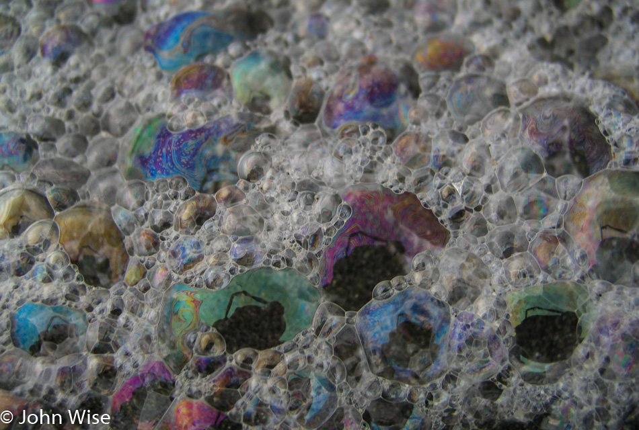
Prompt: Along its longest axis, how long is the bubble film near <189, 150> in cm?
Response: 2.0

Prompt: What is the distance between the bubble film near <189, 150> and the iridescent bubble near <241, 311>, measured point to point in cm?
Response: 2.6

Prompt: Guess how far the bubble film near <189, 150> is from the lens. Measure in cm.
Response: 9.4

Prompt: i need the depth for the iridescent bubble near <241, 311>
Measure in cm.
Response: 8.9

